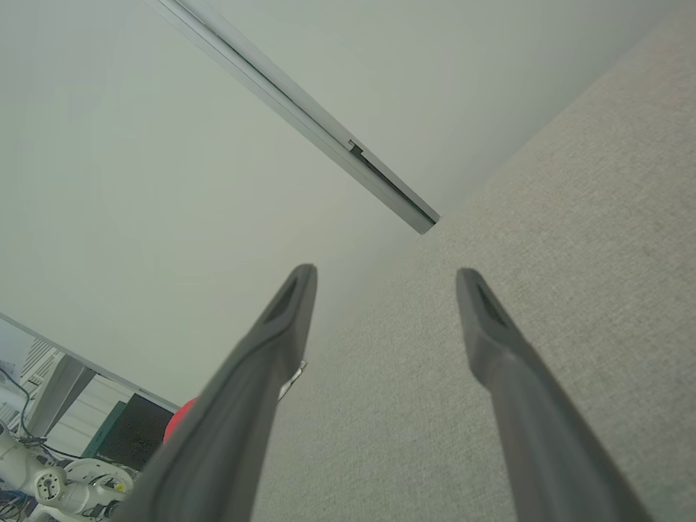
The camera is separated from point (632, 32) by 52.5 centimeters.
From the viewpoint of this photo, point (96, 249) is 94.2 centimeters away.
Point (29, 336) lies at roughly 115.1 centimeters from the camera.
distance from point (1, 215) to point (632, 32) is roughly 140.8 centimeters
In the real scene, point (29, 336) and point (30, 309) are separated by 11.7 centimeters, point to point.
